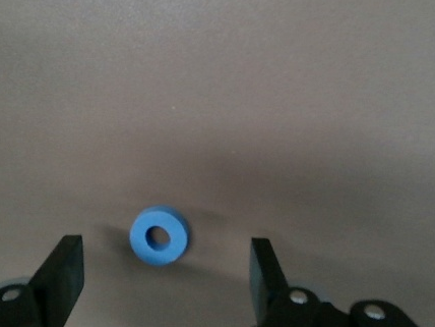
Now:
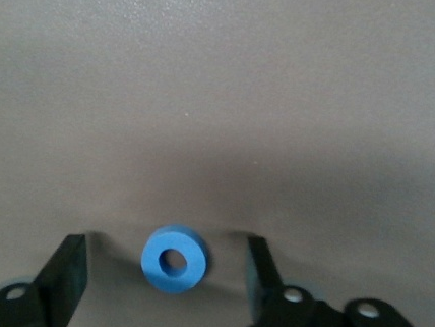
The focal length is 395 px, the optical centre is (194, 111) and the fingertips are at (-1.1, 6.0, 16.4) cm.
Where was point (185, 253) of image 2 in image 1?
[169, 230]
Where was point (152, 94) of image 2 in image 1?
[144, 89]
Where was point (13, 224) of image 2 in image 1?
[15, 203]
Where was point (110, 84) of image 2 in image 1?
[106, 78]
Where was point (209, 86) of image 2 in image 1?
[194, 83]
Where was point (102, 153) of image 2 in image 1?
[97, 140]
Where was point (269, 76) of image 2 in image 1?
[247, 76]
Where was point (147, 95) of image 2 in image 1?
[139, 89]
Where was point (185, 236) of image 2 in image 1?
[169, 215]
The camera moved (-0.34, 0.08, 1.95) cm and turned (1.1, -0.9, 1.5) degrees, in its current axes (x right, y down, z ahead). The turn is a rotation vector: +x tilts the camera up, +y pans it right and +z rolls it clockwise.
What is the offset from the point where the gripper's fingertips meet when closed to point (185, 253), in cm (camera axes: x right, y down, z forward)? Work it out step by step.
In image 1: (169, 230)
Lens distortion: small
With the camera's turn undone = (169, 230) rotated by (-1.1, 0.9, -1.5) degrees = (178, 239)
Shift in y = 239 - 253 = -14 px
Pixels from centre = 239 - 111 = 128 px
Depth = (focal length * move down - pixels from centre * move ahead) / shift = (395 * 0.08 - 128 * 1.95) / (-14) = (31.6 - 249.6) / (-14) = -218 / (-14) = 15.6 cm
Right of the camera = (x - centre x) * depth / focal length = (185 - 194) * 15.6 / 395 = -0.4 cm
Down from the camera = (y - centre y) * depth / focal length = (253 - 111) * 15.6 / 395 = 5.6 cm
From the fingertips = (right, down, depth) - fingertips = (-0.4, 5.6, 15.6) - (-1.1, 6.0, 16.4) = (0.7, -0.4, -0.8) cm
Would closing now pinch that exact spot? yes
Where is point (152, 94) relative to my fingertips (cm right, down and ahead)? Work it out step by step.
In image 1: (144, 89)
Lens distortion: small
With the camera's turn undone = (144, 89) rotated by (-1.1, 0.9, -1.5) degrees = (150, 98)
Shift in y = 98 - 94 = 4 px, too small to triangulate
Estimated depth: about 15.5 cm
Right of the camera = (x - centre x) * depth / focal length = (152 - 194) * 15.5 / 395 = -1.6 cm
Down from the camera = (y - centre y) * depth / focal length = (94 - 111) * 15.5 / 395 = -0.7 cm
From the fingertips = (right, down, depth) - fingertips = (-1.6, -0.7, 15.5) - (-1.1, 6.0, 16.4) = (-0.5, -6.7, -0.9) cm
Would closing now pinch that exact spot? no
